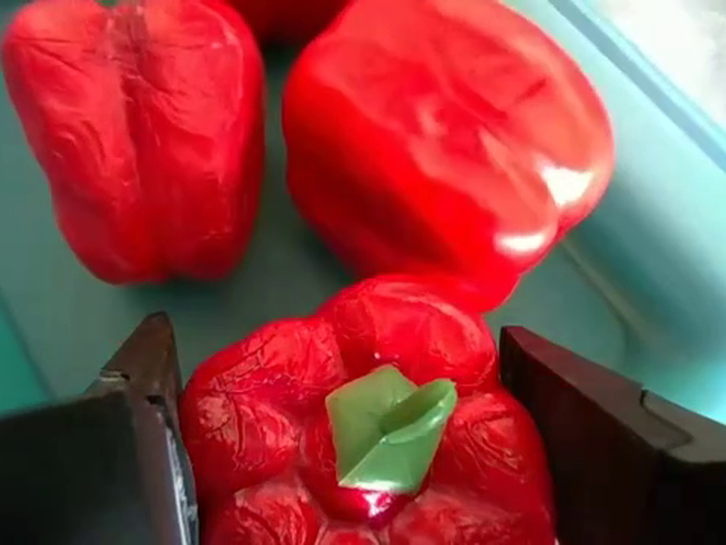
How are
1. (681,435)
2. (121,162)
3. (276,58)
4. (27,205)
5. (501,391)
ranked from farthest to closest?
(276,58) → (27,205) → (121,162) → (501,391) → (681,435)

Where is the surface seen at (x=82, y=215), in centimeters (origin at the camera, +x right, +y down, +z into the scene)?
(-6.8, -1.4, 11.6)

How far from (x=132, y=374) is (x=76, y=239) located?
6.3cm

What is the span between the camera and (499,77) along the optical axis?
11.8 cm

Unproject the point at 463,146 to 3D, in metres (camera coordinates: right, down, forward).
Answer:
(0.023, -0.030, 0.116)

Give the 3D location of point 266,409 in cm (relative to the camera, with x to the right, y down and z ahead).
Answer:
(-1.6, 2.2, 8.0)

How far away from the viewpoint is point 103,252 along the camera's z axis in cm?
11.9

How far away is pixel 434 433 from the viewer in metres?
0.074

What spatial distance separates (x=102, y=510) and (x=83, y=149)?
3.52 inches

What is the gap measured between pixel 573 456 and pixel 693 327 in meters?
0.116

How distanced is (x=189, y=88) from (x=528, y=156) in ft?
0.267

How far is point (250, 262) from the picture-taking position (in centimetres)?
16.3

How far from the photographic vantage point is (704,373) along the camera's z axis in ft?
0.517

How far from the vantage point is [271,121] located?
0.599 ft

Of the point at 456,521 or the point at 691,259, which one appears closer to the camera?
the point at 456,521

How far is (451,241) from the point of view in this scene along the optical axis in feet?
0.388

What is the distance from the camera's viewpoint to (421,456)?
0.075 m

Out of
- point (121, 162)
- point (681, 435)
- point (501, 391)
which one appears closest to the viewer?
point (681, 435)

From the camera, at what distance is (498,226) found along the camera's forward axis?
4.60 inches

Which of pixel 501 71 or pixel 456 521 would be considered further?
pixel 501 71

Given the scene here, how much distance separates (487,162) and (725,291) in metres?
0.100

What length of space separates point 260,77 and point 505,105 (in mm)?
61

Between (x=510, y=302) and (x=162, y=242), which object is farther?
(x=510, y=302)
